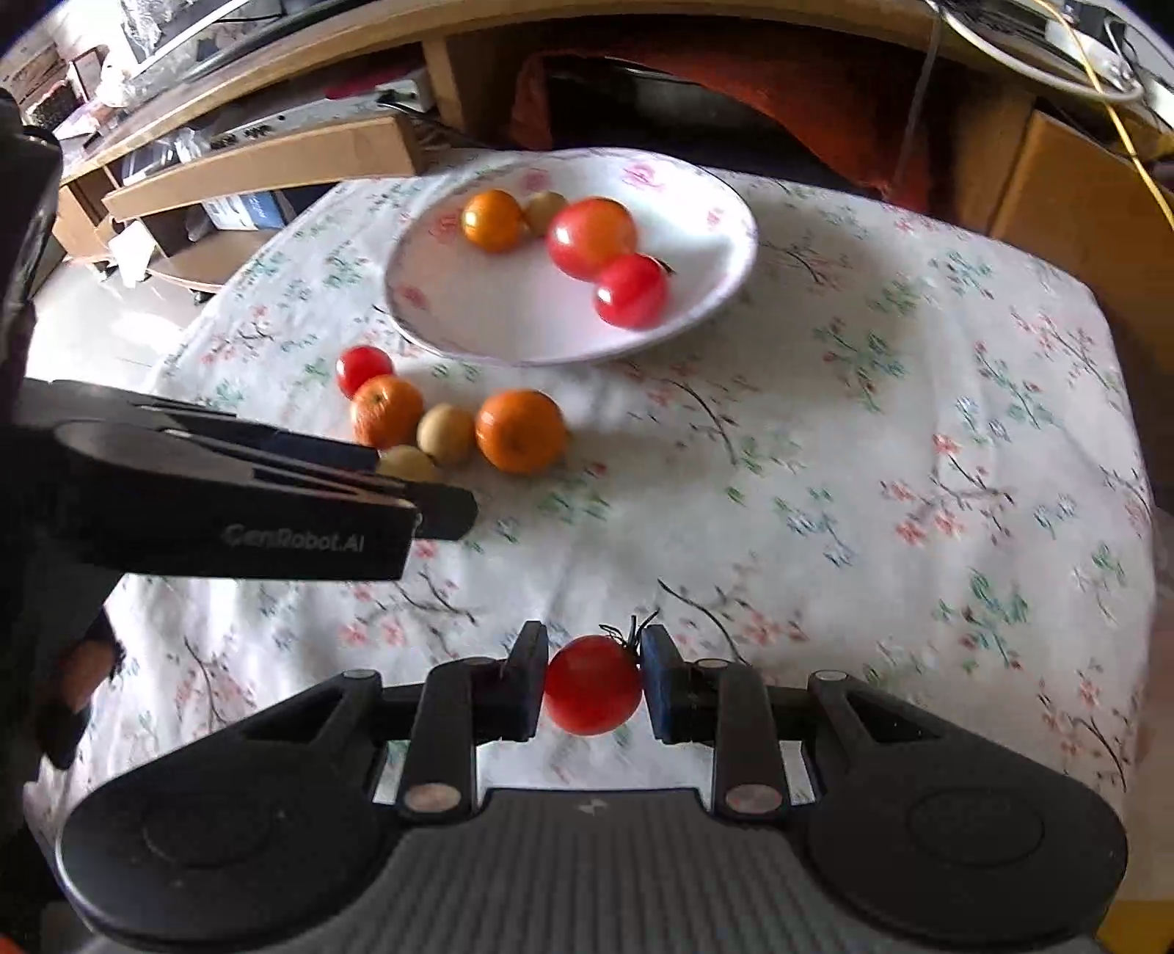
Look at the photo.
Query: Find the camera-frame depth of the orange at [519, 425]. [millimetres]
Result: In this image, the depth of the orange at [519, 425] is roughly 198 millimetres.
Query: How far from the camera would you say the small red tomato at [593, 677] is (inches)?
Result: In this image, the depth of the small red tomato at [593, 677] is roughly 5 inches.
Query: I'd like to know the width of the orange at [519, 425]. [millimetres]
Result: Width-wise, the orange at [519, 425] comes in at 34 millimetres.
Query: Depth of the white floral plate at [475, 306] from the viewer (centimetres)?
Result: The distance between the lens and the white floral plate at [475, 306] is 26 centimetres.
